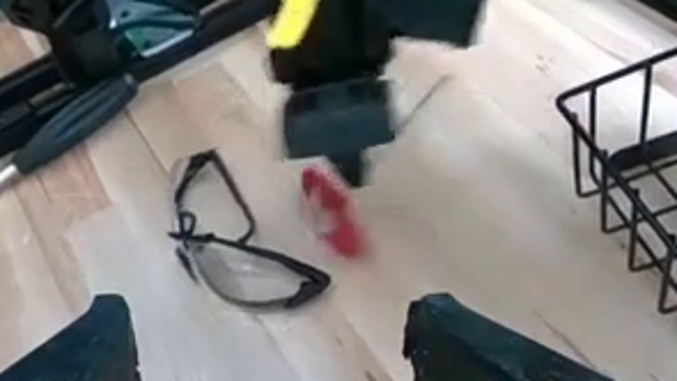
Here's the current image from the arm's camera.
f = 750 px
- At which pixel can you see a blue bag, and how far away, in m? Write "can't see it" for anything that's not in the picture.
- can't see it
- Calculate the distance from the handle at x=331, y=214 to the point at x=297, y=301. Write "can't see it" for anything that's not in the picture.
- Around 0.070 m, point to point.
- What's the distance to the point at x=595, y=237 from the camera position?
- I'd say 0.463 m.
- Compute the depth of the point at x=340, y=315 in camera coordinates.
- Its depth is about 0.449 m.
